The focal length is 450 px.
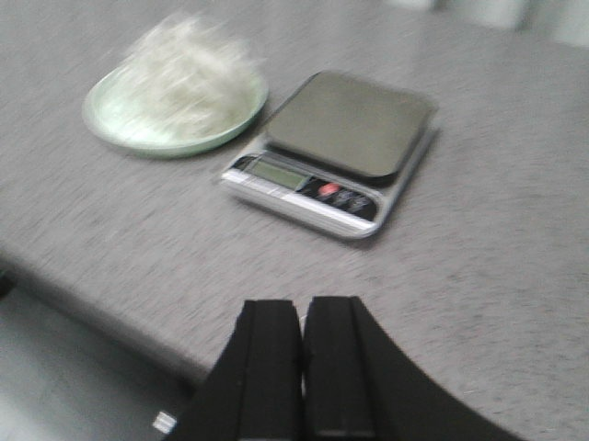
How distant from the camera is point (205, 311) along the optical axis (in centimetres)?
32.7

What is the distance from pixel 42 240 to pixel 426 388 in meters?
0.372

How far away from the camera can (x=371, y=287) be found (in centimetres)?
34.6

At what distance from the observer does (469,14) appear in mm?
716

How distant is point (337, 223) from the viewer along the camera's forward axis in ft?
1.196

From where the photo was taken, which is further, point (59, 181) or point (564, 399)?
point (59, 181)

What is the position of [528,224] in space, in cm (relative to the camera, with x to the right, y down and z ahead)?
(20.7, 1.3, 39.8)

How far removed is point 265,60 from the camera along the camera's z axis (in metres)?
0.600

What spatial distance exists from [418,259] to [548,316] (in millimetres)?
99

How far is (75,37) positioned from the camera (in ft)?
2.070

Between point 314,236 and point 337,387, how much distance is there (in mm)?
302

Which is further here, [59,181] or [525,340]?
[59,181]

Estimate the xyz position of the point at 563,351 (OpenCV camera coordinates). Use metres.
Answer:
(0.187, 0.097, 0.313)

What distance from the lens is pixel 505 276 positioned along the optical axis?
0.358 meters

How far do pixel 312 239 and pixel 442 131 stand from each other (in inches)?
8.53

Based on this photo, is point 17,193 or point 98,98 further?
point 98,98

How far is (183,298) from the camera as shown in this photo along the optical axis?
1.099 ft

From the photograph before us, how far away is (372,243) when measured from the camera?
37.6 centimetres

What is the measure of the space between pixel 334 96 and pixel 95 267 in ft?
0.919

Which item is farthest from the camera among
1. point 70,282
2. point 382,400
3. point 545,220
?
point 545,220

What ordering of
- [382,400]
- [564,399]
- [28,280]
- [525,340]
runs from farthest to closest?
[28,280] > [525,340] > [564,399] > [382,400]

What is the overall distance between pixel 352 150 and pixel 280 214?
0.087 metres

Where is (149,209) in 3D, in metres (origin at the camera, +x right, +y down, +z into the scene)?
(-0.124, 0.000, 0.398)
